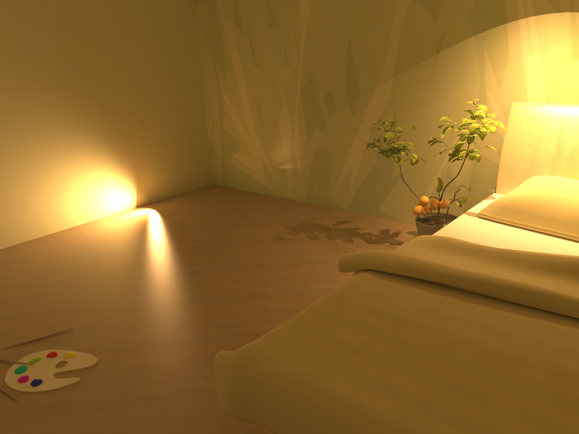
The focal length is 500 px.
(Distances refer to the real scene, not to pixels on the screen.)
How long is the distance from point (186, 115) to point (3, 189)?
1.69 m

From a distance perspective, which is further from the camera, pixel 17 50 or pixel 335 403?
pixel 17 50

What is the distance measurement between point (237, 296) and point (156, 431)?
39.7 inches

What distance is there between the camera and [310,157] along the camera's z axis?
4089mm

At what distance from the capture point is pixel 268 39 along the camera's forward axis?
4.03 m

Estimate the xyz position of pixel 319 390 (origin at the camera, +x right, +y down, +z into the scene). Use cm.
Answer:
(8, 45, 130)

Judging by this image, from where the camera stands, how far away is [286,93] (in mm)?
4062

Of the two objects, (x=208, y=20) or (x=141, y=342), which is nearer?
(x=141, y=342)

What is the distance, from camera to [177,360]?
86.3 inches

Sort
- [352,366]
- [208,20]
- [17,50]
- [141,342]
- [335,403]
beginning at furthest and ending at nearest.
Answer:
[208,20], [17,50], [141,342], [352,366], [335,403]

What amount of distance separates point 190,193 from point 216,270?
1834 millimetres

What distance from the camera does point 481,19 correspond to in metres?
2.94

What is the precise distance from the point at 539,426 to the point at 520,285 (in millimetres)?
589

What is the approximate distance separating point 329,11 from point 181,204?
79.0 inches

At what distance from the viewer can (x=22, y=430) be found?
1830 millimetres

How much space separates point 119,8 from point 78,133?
104 cm

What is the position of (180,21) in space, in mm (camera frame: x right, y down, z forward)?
(-959, -1718, 4396)

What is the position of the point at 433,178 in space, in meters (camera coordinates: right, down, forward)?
(0.99, -0.26, 3.43)

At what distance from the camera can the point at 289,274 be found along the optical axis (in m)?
2.95

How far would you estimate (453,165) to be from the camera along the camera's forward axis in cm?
331

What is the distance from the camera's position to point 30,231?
3.73 meters

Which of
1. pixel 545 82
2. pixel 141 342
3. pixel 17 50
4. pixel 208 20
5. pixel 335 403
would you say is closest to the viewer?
pixel 335 403

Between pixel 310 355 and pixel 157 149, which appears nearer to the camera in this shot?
pixel 310 355
